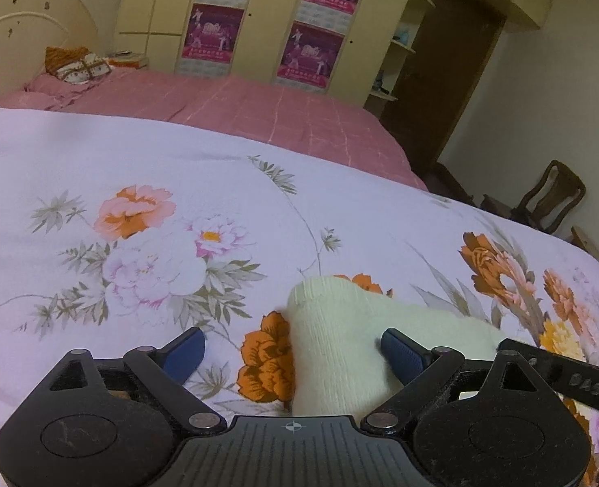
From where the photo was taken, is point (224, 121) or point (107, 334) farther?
point (224, 121)

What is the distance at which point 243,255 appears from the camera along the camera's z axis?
20.0 centimetres

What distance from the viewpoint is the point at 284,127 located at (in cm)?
109.9

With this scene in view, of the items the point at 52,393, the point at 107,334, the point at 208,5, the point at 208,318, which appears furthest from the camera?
the point at 208,5

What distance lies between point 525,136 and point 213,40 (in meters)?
2.612

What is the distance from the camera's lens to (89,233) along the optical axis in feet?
0.559

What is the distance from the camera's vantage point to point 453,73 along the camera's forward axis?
2388 mm

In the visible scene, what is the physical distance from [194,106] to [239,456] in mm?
1230

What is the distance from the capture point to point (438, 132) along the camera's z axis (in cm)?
283.8

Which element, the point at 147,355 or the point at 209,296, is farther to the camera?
the point at 209,296

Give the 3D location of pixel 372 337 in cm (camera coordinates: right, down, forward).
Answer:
(3.5, 4.5, 13.8)

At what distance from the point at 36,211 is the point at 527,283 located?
0.501 metres

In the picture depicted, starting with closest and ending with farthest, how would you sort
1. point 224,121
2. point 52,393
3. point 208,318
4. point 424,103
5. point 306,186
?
point 52,393 → point 208,318 → point 306,186 → point 224,121 → point 424,103

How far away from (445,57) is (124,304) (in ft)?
10.434

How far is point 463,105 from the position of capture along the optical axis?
262.3cm

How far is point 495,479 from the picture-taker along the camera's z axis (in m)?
0.035

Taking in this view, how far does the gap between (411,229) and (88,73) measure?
173.3 centimetres

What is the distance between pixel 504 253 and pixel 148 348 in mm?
397

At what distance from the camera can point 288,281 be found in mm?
196

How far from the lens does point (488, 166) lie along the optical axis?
2.449m

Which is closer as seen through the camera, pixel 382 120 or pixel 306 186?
pixel 306 186

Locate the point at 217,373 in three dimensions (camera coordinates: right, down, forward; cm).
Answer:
(-4.0, 6.3, 13.5)

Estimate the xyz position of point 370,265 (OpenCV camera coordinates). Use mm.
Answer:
(55, 17, 232)
